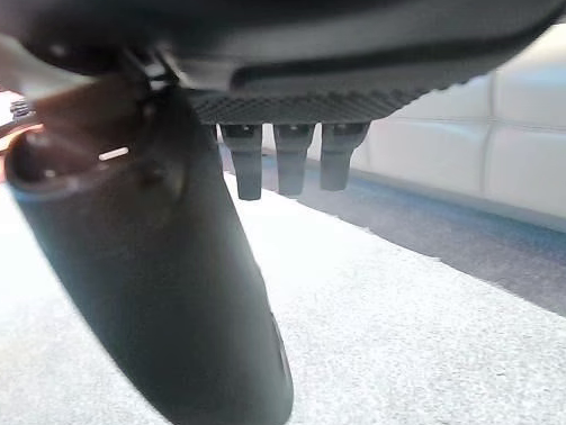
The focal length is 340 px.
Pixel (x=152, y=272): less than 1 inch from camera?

No.

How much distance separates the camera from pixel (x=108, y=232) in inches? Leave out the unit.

2.1

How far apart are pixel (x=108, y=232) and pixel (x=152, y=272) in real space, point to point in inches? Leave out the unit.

0.4

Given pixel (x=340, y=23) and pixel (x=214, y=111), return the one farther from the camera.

pixel (x=214, y=111)

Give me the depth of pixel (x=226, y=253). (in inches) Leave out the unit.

2.5

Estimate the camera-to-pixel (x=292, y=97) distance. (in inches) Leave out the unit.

2.5

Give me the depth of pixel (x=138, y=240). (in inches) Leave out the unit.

2.2

